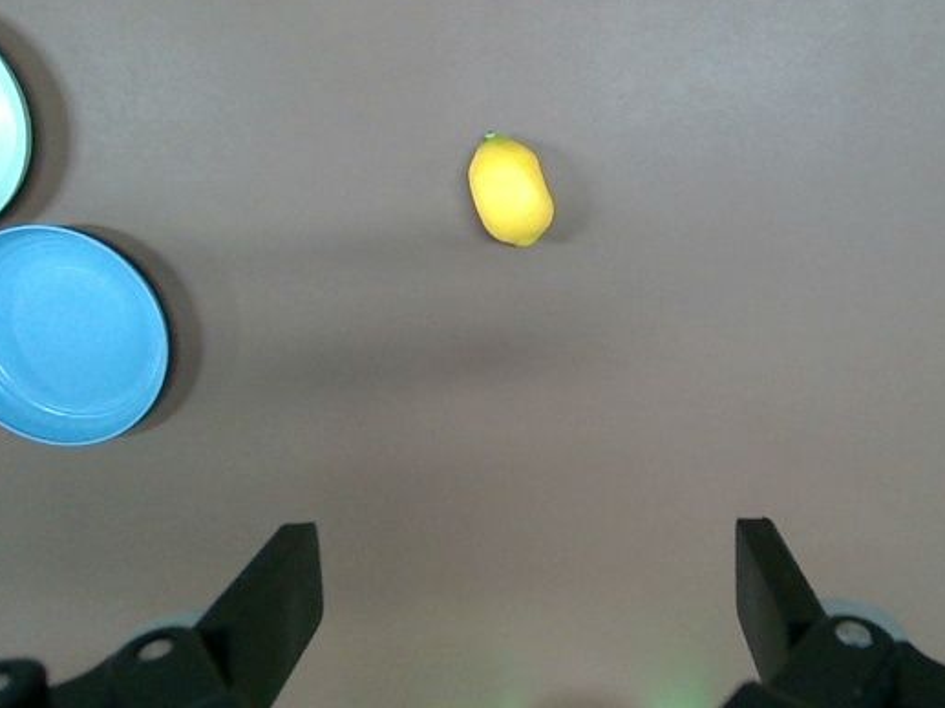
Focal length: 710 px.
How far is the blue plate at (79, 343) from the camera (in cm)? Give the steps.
True size ≈ 18.8 cm
Edges: (77, 233), (77, 443)
Apparent size = 443 - 233 = 210 px
Depth = focal length × true size / apparent size = 710 × 18.8 / 210 = 63.6 cm
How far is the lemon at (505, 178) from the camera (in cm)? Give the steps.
True size ≈ 9.0 cm
Edges: (490, 134), (528, 243)
Apparent size = √((528 - 490)² + (243 - 134)²) = 115 px
Depth = focal length × true size / apparent size = 710 × 9.0 / 115 = 55.6 cm
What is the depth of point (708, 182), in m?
0.581
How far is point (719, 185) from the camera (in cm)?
58.1
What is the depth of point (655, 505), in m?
0.637
